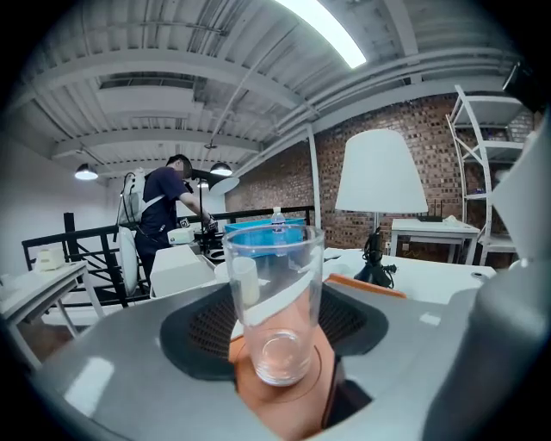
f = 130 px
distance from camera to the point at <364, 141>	0.21 metres.
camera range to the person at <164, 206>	0.71 metres.
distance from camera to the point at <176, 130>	2.21 metres.
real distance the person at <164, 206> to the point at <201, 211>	0.35 metres.
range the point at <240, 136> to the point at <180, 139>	1.51 metres.
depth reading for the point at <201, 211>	0.64 metres.
